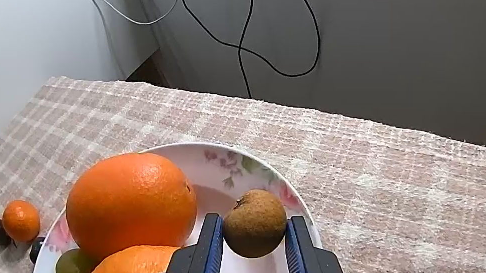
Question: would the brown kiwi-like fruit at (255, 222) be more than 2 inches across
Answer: no

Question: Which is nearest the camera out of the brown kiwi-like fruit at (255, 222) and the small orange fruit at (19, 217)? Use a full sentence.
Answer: In the comparison between the brown kiwi-like fruit at (255, 222) and the small orange fruit at (19, 217), the closer to the camera is the brown kiwi-like fruit.

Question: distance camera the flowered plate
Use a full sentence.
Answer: The distance from the camera to the flowered plate is 7 inches.

